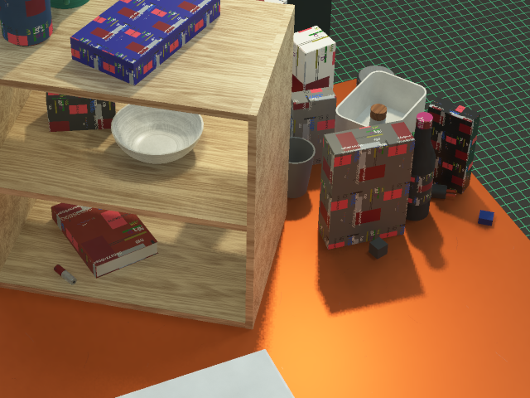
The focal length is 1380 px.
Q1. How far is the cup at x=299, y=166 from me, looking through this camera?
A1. 8.6 ft

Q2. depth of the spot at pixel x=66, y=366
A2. 7.7 ft

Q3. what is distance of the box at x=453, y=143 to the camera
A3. 8.7 ft

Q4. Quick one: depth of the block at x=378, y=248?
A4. 8.4 ft

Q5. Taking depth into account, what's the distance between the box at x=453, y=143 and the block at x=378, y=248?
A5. 0.9 ft

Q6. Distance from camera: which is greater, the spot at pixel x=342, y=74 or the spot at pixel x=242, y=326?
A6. the spot at pixel x=342, y=74

